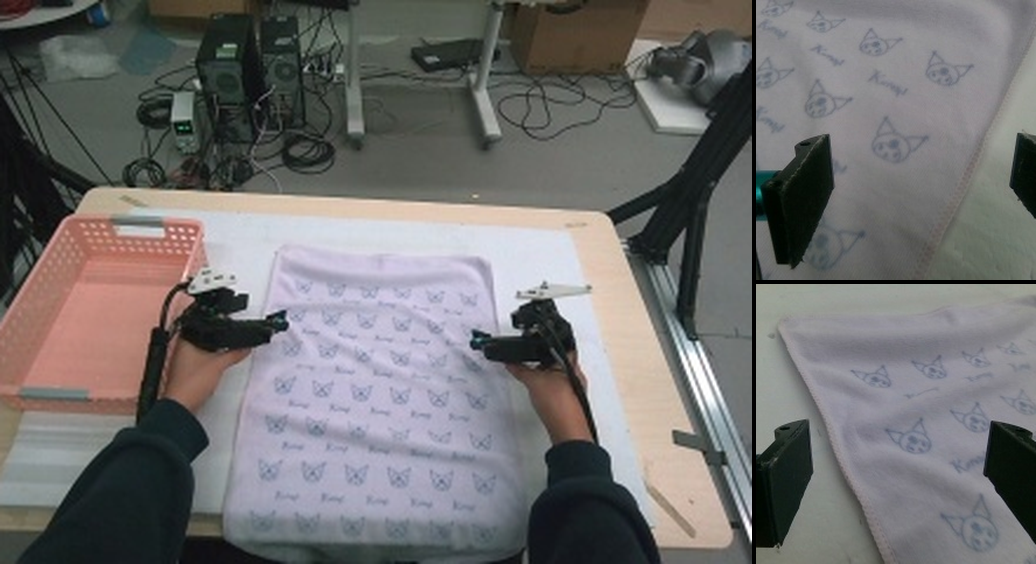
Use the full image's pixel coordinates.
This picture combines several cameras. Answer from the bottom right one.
Question: Which object has the greater depth, the towel at (848, 459) or the spot at pixel (944, 325)?
Answer: the spot at pixel (944, 325)

Question: How far is the spot at pixel (758, 376) to the spot at pixel (1007, 528)? Roughly is fine.
Answer: 18 centimetres

Question: Need depth of the spot at pixel (812, 440) from the camera. Roughly is fine.
Answer: 14 centimetres

Question: The spot at pixel (806, 547) is it farther from camera than the spot at pixel (758, 376)? Yes or no?
Answer: no

Question: Quick one: depth of the spot at pixel (794, 543)? Roughly is fine.
Answer: 11 centimetres

